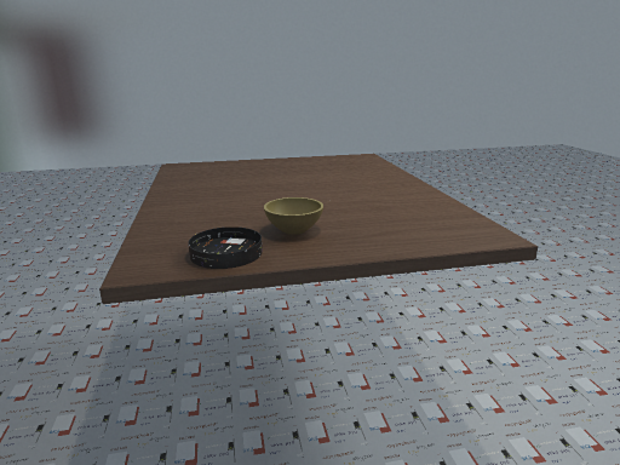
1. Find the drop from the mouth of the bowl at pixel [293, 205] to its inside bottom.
roughly 4.6 centimetres
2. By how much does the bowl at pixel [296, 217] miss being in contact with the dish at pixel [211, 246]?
roughly 4.5 centimetres
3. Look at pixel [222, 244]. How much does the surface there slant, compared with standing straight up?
roughly 89°
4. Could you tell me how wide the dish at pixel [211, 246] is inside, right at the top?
roughly 12.8 centimetres
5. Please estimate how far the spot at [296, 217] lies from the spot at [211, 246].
roughly 16.8 centimetres
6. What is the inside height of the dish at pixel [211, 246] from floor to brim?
roughly 2.1 centimetres
